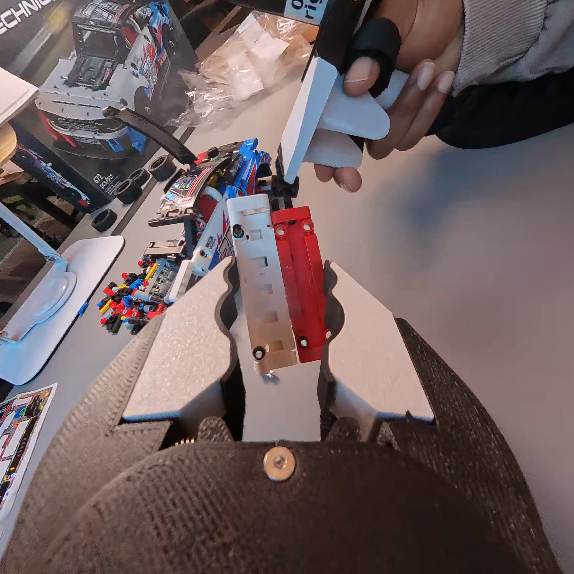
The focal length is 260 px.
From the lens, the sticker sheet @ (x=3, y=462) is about 241 mm away.
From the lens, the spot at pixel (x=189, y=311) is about 94 mm away.
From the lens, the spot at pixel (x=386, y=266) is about 203 mm away.
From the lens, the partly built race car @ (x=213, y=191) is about 245 mm away.
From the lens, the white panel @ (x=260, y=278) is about 144 mm away.
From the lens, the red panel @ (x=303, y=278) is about 146 mm away.
